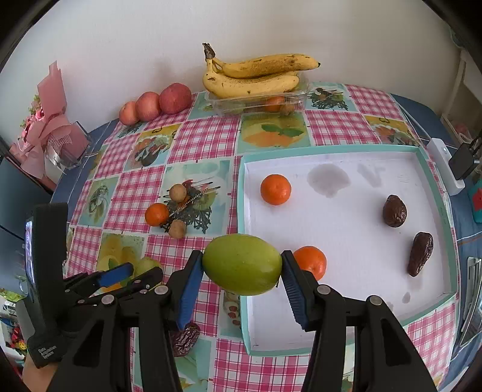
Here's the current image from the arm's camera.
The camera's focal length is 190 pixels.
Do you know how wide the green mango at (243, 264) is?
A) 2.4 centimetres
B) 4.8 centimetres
B
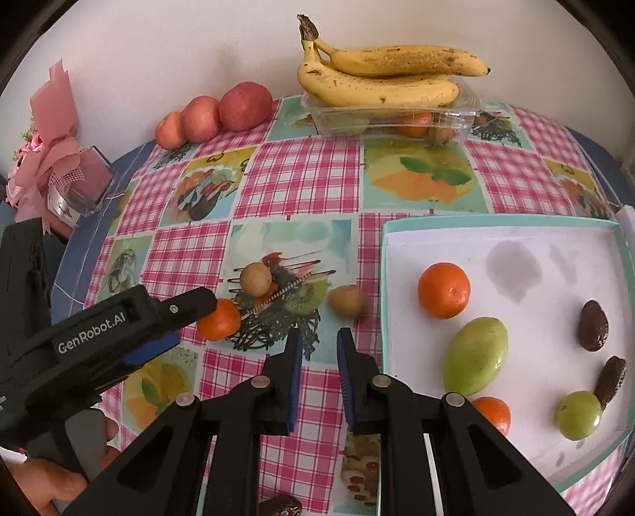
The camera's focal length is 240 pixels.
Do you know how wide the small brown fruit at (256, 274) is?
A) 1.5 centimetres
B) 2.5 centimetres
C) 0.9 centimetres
B
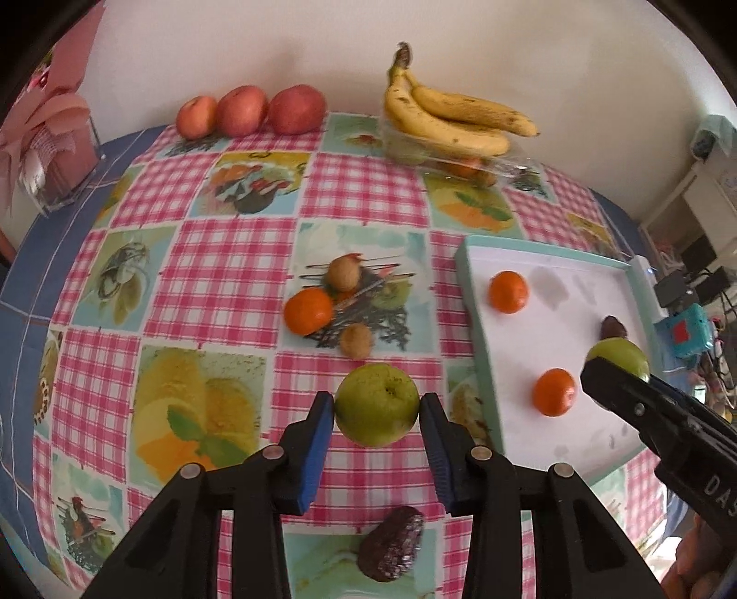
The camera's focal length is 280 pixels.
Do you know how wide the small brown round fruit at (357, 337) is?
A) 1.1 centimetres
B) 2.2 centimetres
B
